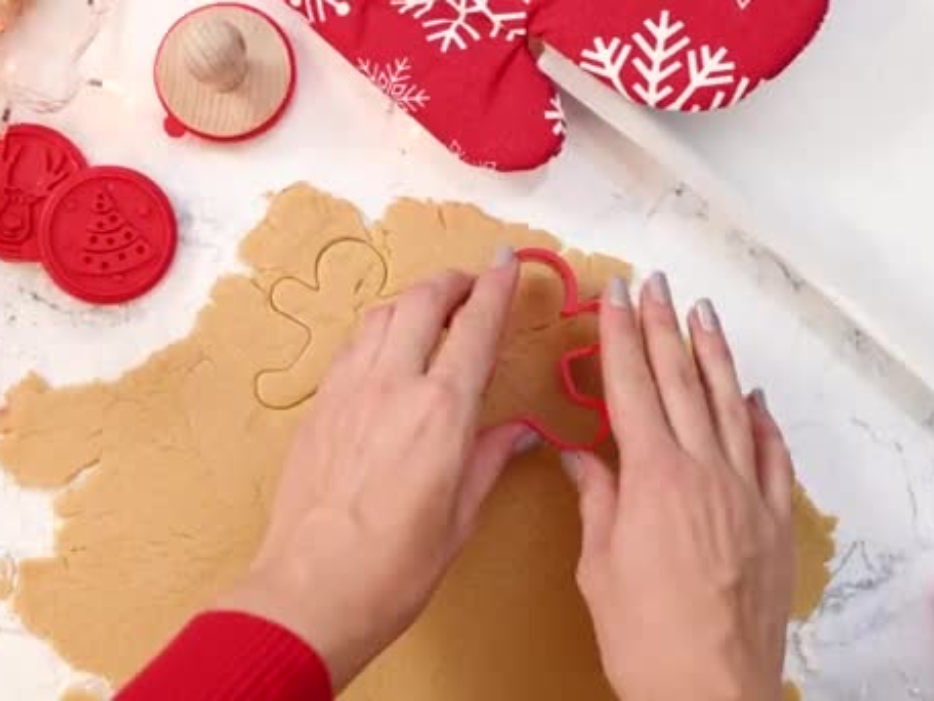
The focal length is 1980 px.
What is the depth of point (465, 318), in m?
0.922
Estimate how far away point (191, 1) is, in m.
0.994
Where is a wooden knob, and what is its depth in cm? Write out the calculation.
Position in the image: (216, 52)
Edges: (199, 21), (234, 89)
Span in the image = √((234 − 199)² + (89 − 21)²) = 76 px
Real span ≈ 3.6 cm
Distance = focal length × real span / span in the image = 1980 × 3.6 / 76 = 93.8 cm
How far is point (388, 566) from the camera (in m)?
0.874
